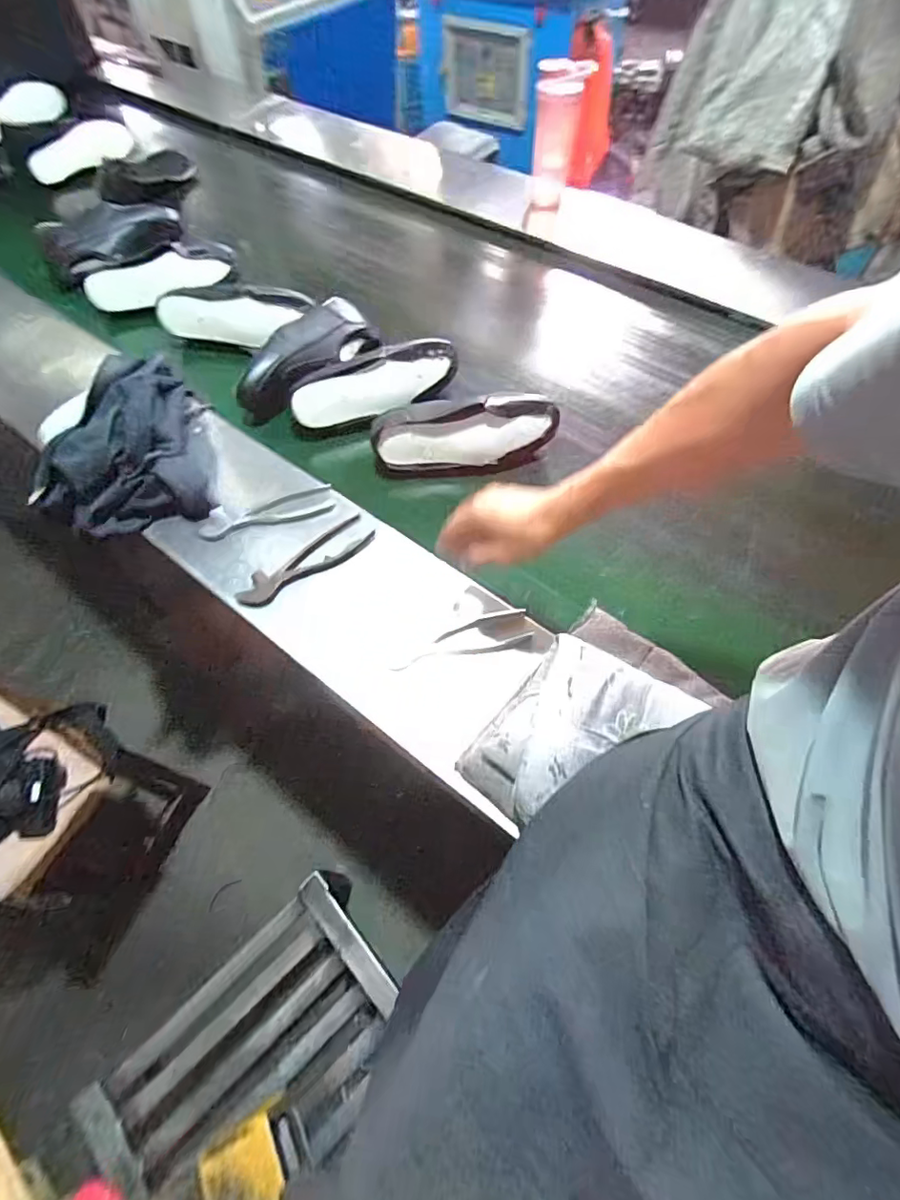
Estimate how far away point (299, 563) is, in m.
0.715
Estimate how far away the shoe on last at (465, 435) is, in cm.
82.9
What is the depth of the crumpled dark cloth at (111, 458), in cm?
78.7
